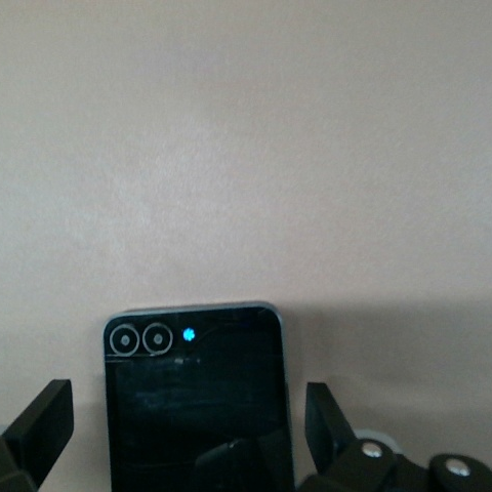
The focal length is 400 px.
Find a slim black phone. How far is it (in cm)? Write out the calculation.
Pixel: (197, 383)
Opposite edges: (106, 407), (286, 396)
Size in pixels = √((286 - 106)² + (407 - 396)²) = 180 px
True size ≈ 7.4 cm
Depth = focal length · true size / size in pixels = 400 · 7.4 / 180 = 16.4 cm
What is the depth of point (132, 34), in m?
0.185
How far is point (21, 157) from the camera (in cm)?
18.6
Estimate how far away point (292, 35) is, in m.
0.177
